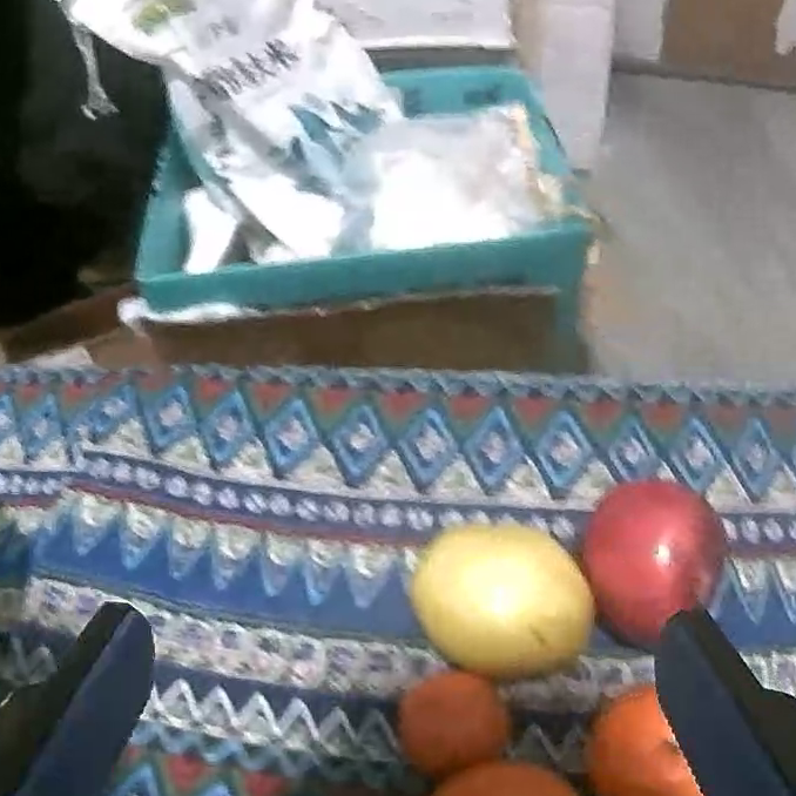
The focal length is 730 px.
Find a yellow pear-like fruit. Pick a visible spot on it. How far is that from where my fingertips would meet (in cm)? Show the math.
Where the fingertips would meet: pixel (408, 626), depth: about 12.9 cm
Yellow pear-like fruit: pixel (501, 597), depth: about 28.0 cm
Forward = object depth - fingertip depth = 28.0 - 12.9 = 15.1 cm
Right of the fingertips: about 3.8 cm
Down from the fingertips: about 3.1 cm
Straight-line distance = sqrt(forward^2 + right^2 + down^2) = sqrt(15.1^2 + 3.8^2 + 3.1^2) = 15.9 cm
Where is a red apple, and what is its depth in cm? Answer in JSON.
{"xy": [652, 544], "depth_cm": 28.3}
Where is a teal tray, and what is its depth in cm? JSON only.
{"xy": [547, 257], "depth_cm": 52.8}
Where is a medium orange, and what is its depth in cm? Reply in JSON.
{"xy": [639, 771], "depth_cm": 24.4}
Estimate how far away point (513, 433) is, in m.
0.374
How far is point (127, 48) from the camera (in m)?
0.460
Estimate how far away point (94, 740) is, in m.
0.087
